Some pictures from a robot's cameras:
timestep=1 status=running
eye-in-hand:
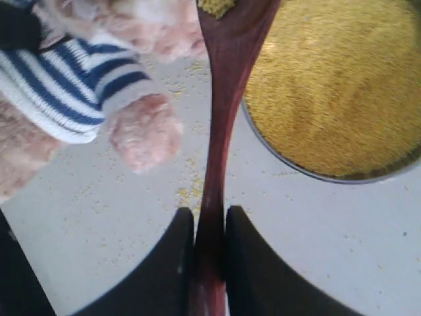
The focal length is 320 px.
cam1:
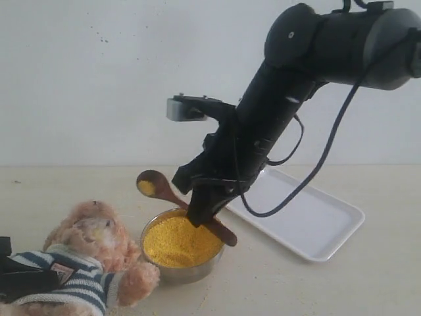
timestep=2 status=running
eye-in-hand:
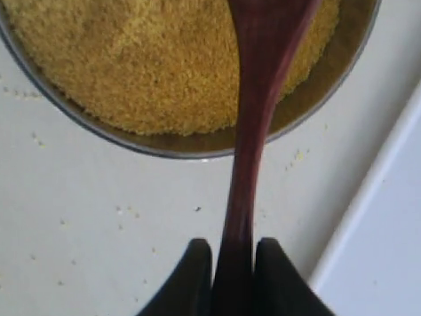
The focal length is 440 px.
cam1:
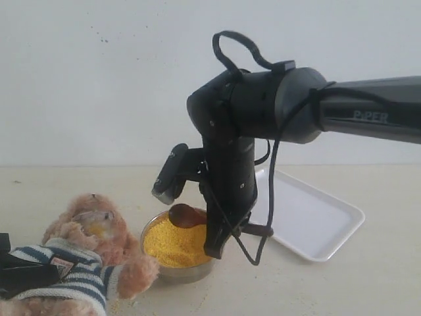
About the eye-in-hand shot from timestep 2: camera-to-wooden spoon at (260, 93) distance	11cm
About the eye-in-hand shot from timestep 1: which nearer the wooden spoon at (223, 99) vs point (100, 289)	the wooden spoon at (223, 99)
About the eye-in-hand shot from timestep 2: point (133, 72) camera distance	17cm
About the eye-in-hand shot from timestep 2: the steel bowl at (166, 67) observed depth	17cm
